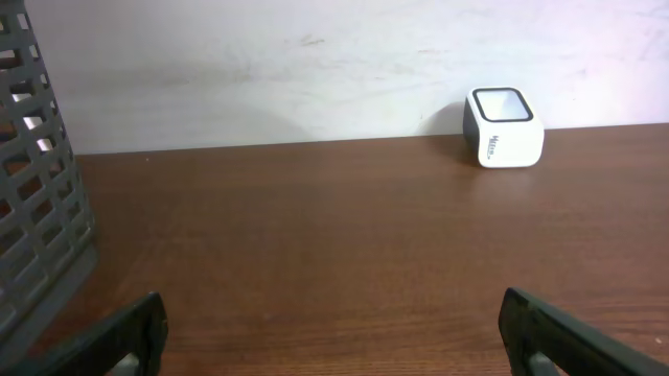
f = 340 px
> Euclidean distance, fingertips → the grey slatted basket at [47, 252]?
32.0 cm
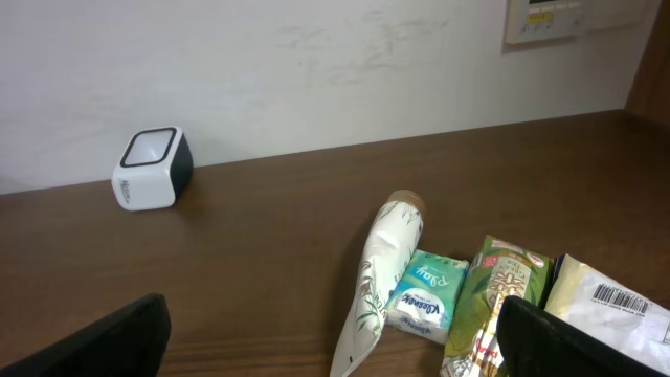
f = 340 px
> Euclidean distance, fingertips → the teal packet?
19.4 cm
